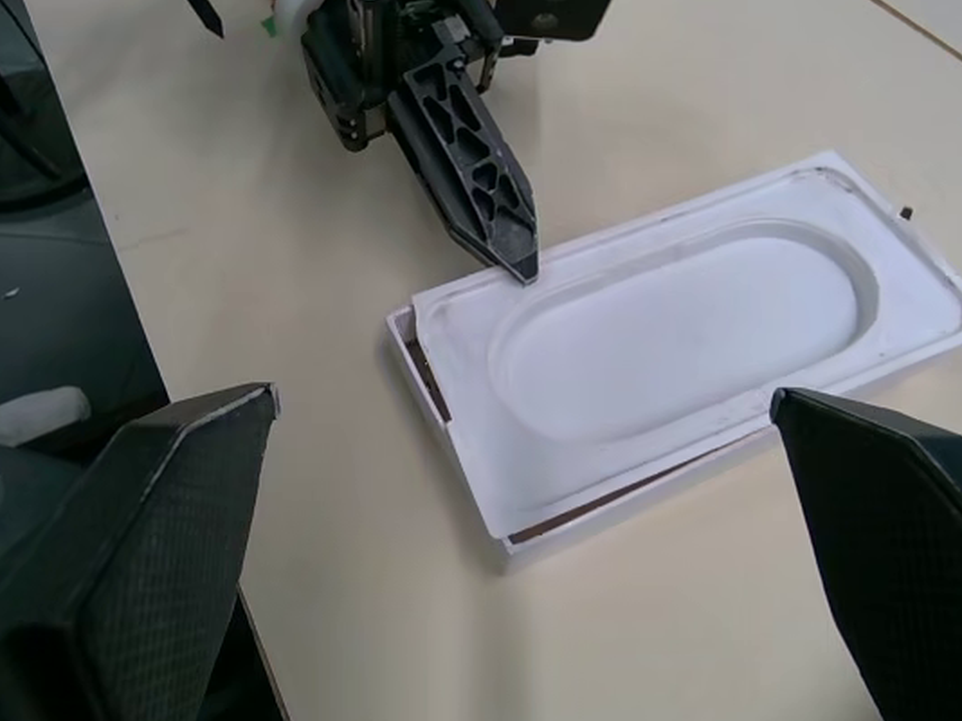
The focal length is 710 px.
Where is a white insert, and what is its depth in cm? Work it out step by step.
Pixel: (678, 357)
Edge pixels: (442, 425), (936, 254)
Size in pixels = sqrt((936 - 442)^2 + (425 - 254)^2) = 523 px
Real size ≈ 17.1 cm
Depth = focal length * real size / size in pixels = 710 * 17.1 / 523 = 23.2 cm
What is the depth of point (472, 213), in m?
0.219
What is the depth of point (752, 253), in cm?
24.5
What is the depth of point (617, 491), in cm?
20.2
